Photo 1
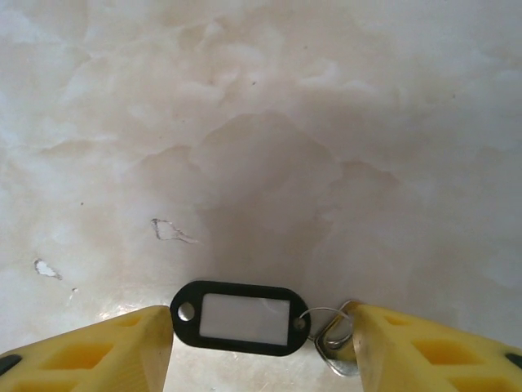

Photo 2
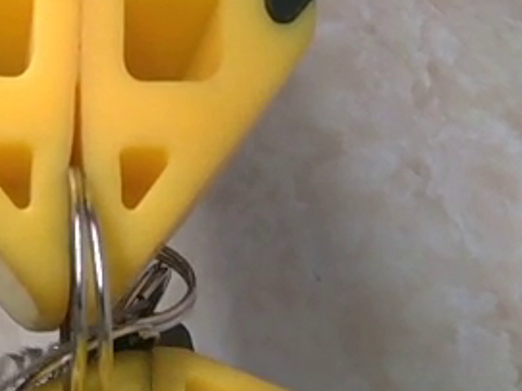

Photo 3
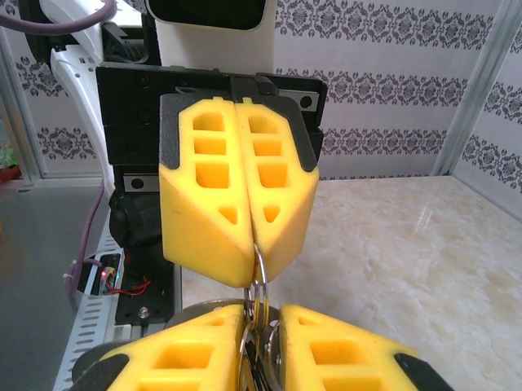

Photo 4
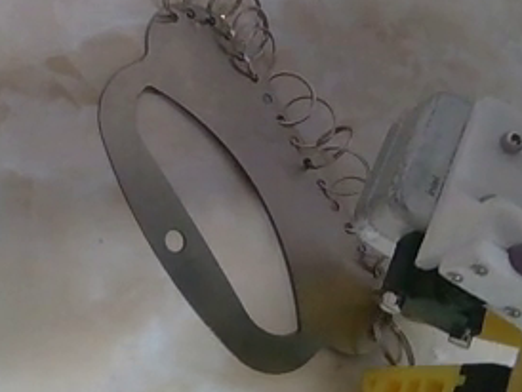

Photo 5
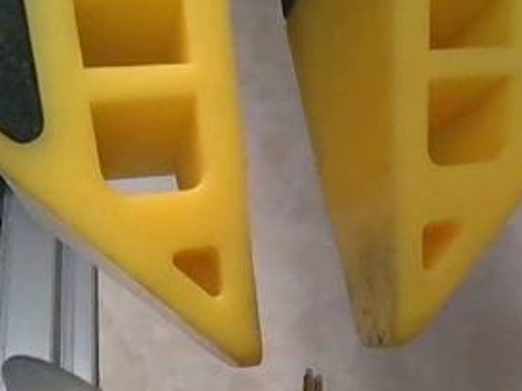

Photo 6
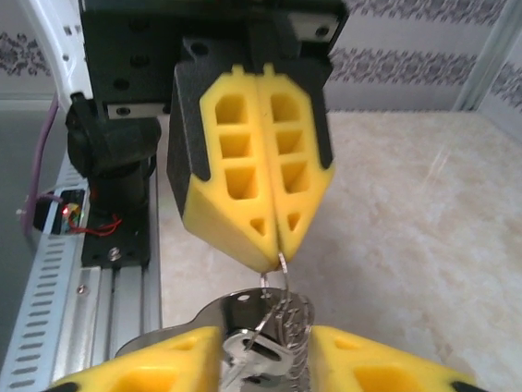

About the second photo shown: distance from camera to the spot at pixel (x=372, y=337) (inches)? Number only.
15.8
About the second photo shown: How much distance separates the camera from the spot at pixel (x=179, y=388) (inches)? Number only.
3.2
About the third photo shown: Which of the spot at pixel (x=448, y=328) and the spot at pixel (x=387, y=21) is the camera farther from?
spot at pixel (x=387, y=21)
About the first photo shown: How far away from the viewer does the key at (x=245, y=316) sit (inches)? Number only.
4.4
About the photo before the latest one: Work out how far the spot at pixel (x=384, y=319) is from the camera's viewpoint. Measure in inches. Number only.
3.6
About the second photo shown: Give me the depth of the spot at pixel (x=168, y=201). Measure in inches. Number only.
2.9
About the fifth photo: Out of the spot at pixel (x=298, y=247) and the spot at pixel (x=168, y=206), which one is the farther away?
spot at pixel (x=298, y=247)
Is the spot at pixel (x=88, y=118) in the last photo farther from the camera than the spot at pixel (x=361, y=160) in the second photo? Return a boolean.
False
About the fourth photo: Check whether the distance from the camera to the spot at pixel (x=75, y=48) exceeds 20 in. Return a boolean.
False
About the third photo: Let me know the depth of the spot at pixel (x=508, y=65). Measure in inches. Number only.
28.8
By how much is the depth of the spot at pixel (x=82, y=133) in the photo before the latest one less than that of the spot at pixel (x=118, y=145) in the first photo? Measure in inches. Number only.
1.4
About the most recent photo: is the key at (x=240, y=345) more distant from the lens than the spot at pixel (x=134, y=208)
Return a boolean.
False
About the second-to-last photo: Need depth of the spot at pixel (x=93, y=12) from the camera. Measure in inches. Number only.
3.1
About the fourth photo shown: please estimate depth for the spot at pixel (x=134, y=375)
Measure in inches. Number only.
9.5
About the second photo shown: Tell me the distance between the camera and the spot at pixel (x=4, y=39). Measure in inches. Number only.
2.9
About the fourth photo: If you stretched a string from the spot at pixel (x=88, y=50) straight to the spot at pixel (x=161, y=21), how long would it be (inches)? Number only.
1.4
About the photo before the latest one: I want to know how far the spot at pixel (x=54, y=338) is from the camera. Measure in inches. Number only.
13.5
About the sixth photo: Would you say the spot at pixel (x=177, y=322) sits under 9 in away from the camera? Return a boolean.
False
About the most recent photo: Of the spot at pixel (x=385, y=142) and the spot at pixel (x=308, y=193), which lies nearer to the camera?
spot at pixel (x=308, y=193)
